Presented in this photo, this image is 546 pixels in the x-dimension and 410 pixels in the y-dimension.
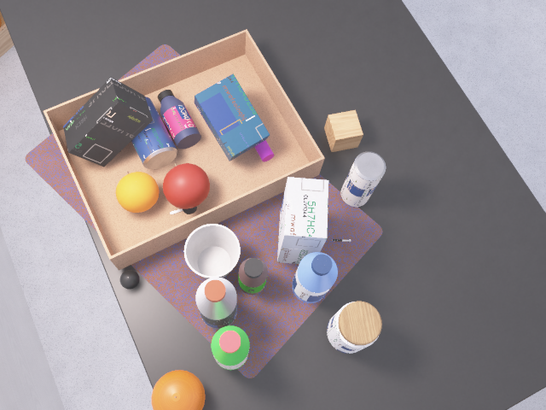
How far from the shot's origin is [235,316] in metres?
0.948

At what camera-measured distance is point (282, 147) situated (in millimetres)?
1064

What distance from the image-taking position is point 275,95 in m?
1.065

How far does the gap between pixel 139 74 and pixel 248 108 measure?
0.704ft

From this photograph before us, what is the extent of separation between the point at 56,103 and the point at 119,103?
232 mm

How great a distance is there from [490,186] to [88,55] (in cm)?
82.5

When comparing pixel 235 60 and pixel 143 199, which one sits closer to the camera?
pixel 143 199

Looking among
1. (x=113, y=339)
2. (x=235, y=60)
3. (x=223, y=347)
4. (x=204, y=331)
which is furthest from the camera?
(x=113, y=339)

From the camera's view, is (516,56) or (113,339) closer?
(113,339)

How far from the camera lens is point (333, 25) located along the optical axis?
117.2 centimetres

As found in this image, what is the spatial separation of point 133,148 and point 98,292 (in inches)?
31.25

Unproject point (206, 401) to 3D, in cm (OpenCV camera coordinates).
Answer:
(-10.7, 31.7, 90.4)

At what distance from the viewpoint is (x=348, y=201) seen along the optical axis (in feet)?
3.332

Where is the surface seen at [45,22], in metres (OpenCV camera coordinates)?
(-0.459, -0.368, 1.132)

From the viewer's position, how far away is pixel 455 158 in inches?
42.59

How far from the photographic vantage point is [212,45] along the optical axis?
41.31 inches

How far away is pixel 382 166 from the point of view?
918 mm
